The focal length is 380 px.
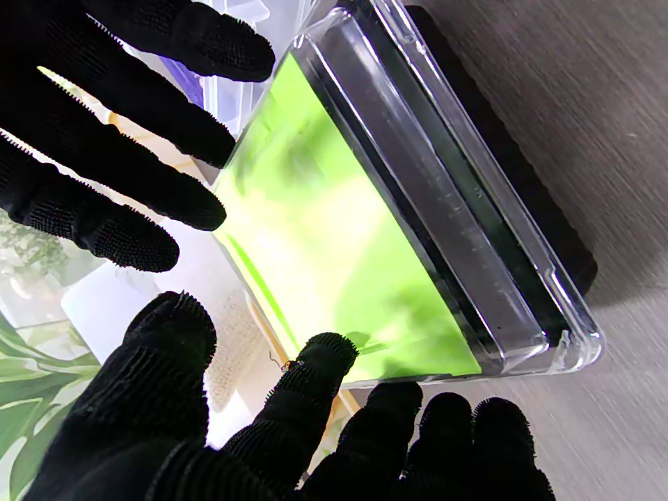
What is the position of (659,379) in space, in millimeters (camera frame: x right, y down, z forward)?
(125, 50, 148)

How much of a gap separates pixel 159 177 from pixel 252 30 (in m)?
0.065

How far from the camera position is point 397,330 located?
0.390 feet

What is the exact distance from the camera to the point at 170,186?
6.02 inches

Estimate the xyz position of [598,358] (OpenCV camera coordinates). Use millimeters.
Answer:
(112, 46, 163)

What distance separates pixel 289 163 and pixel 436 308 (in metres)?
0.067

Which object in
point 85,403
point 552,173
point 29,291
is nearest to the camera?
point 85,403

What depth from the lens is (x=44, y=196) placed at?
0.408 ft

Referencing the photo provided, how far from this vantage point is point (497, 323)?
112 mm

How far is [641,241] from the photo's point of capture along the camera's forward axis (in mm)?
131

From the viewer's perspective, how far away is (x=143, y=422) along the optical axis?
6.0cm

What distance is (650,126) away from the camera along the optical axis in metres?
0.115

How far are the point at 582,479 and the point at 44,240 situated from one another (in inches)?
19.41

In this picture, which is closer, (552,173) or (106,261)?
(552,173)

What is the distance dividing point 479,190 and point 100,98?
5.42 inches

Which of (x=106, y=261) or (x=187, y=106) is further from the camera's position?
(x=106, y=261)

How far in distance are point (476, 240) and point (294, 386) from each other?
0.228 feet

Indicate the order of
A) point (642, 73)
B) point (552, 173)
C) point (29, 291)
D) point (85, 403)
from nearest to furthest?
point (85, 403), point (642, 73), point (552, 173), point (29, 291)

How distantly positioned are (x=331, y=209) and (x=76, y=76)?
0.333 feet

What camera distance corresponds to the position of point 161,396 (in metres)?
0.065

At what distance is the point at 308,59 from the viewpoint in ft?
0.368

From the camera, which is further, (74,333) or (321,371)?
(74,333)

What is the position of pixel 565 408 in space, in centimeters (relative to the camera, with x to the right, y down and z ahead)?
(11.6, 7.9, 19.1)
